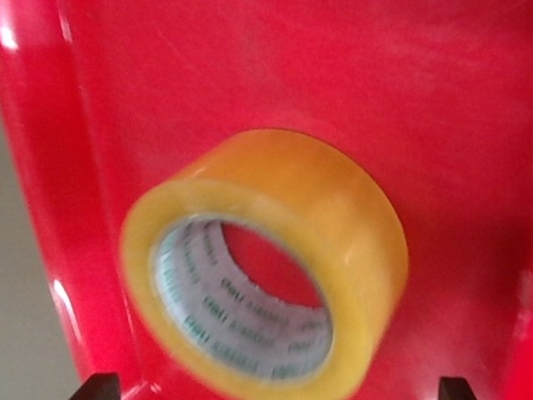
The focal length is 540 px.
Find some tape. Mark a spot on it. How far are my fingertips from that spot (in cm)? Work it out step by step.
Where the fingertips would meet: at (285, 389), depth ≈ 16.4 cm
Tape: at (284, 358), depth ≈ 23.8 cm
Forward = object depth - fingertip depth = 23.8 - 16.4 = 7.4 cm
Right of the fingertips ≈ -0.5 cm
Down from the fingertips ≈ 1.3 cm
Distance = sqrt(forward^2 + right^2 + down^2) = sqrt(7.4^2 + (-0.5)^2 + 1.3^2) = 7.5 cm
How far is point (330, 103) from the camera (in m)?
0.212
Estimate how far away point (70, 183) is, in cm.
27.4
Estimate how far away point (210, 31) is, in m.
0.218
